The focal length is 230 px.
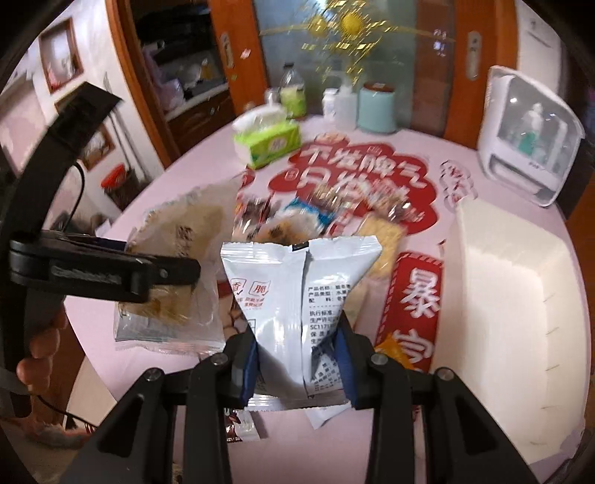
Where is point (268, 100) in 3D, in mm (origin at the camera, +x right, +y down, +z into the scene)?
(-92, -486, 584)

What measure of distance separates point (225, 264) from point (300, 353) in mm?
62

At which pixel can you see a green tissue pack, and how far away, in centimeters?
(267, 142), 43.7 centimeters

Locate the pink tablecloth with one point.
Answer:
(111, 372)

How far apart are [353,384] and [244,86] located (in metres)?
0.92

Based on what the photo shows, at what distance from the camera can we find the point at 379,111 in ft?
1.55

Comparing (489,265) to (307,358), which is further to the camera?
(489,265)

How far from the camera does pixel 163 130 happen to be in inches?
40.09

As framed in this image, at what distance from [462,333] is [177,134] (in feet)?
5.29

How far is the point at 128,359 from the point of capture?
24.1cm

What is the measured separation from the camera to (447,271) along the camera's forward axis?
248 millimetres

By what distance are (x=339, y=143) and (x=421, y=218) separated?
296 mm

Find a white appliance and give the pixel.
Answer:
[528, 138]

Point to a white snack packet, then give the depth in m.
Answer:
(297,298), 0.097 m

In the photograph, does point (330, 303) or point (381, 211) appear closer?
point (330, 303)

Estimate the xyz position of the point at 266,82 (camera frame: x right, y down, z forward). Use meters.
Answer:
(-0.109, -0.596, 0.607)

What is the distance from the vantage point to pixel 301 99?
560 millimetres

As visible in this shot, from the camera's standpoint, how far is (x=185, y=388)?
0.06 m

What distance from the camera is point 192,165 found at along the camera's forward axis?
539mm

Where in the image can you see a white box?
[509,290]

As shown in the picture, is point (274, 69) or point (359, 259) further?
point (274, 69)

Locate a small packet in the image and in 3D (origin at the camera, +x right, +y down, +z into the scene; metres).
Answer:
[241, 428], at (-0.061, 0.185, 0.188)

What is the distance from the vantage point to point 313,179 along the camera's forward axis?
0.42 meters
